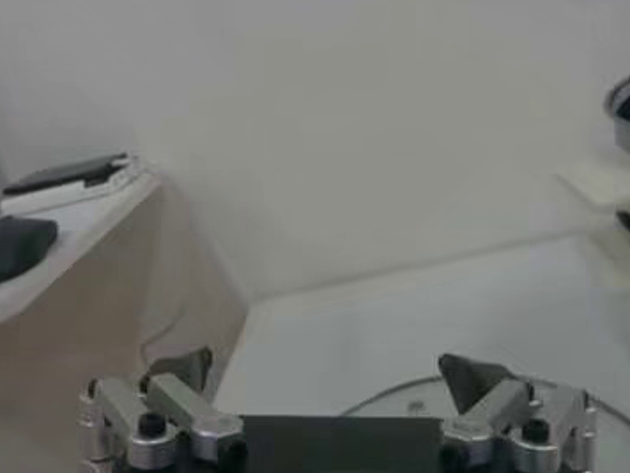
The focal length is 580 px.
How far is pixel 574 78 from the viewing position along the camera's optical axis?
2.105ft

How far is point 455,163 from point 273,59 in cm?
24.7

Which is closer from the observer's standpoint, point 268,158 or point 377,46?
point 377,46

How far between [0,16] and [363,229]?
51.5 centimetres

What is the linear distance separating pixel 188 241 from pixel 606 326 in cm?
49.8

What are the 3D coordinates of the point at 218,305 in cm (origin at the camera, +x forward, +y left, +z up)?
(79.6, 13.2, -9.3)

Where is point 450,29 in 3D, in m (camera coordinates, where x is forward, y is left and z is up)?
(0.637, -0.149, 0.229)

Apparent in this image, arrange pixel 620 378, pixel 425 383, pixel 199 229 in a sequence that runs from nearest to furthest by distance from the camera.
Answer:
pixel 620 378 → pixel 425 383 → pixel 199 229

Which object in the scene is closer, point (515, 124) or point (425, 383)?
point (425, 383)

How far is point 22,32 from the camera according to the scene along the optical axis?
0.695 meters

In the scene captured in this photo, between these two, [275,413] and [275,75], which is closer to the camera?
[275,413]

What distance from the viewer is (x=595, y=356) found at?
0.497 meters

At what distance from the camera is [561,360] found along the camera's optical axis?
505 millimetres

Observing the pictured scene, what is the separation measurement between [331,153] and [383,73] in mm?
111

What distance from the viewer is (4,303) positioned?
17.20 inches

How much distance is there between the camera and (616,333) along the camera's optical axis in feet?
1.688

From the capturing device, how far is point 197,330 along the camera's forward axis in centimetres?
81.2

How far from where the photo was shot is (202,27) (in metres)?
0.667

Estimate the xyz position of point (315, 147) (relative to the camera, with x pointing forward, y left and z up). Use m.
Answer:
(0.702, -0.001, 0.107)

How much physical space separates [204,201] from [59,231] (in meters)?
0.208

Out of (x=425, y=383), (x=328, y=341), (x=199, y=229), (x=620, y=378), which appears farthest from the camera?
(x=199, y=229)

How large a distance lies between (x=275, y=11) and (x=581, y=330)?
1.509ft

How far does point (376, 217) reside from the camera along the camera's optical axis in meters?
0.724
